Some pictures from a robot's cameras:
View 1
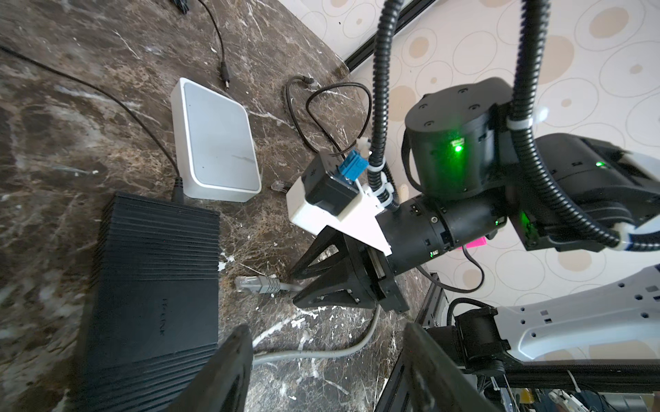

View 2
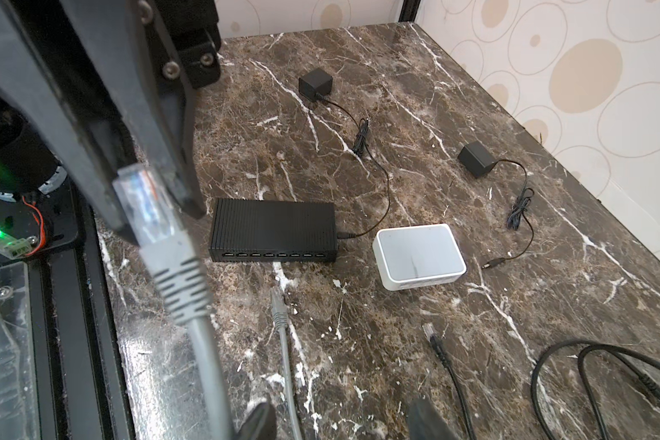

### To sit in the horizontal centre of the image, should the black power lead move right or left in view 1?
right

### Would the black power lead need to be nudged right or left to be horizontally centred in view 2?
left

